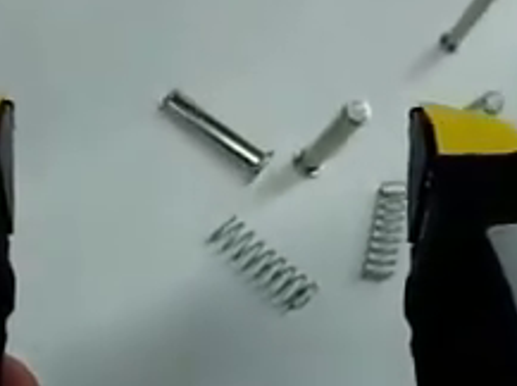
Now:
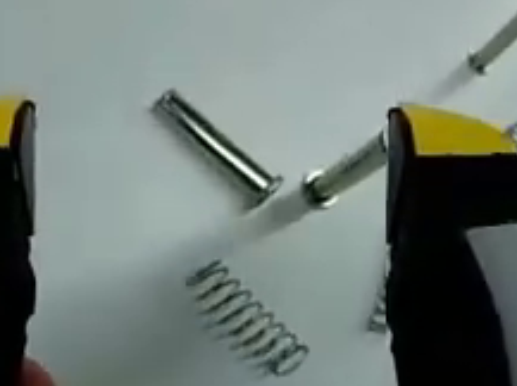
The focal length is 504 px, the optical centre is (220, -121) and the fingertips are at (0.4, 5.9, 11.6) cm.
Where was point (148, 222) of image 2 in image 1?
[163, 206]
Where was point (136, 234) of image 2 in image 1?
[153, 218]
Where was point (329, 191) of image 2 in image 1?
[316, 161]
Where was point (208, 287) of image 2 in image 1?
[227, 241]
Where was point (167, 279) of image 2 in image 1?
[188, 243]
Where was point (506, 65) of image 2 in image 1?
[478, 43]
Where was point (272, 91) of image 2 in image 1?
[265, 84]
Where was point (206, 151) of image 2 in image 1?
[207, 138]
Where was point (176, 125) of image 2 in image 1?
[180, 119]
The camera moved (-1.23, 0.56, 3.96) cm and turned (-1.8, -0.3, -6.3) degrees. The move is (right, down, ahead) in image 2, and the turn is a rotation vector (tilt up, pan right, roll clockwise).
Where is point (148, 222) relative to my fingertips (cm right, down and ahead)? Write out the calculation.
In image 1: (163, 206)
Lens distortion: too large to triangulate
Depth: about 15.2 cm
Right of the camera: about -2.6 cm
Down from the camera: about 12.5 cm
From the fingertips = (right, down, depth) - fingertips = (-2.6, 12.5, 15.2) - (0.4, 5.9, 11.6) = (-3.0, 6.6, 3.6) cm
Would closing now pinch that exact spot? no
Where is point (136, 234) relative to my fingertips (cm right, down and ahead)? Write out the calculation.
In image 1: (153, 218)
Lens distortion: too large to triangulate
Depth: about 14.6 cm
Right of the camera: about -3.0 cm
Down from the camera: about 12.7 cm
From the fingertips = (right, down, depth) - fingertips = (-3.0, 12.7, 14.6) - (0.4, 5.9, 11.6) = (-3.4, 6.8, 3.0) cm
Would closing now pinch that exact spot? no
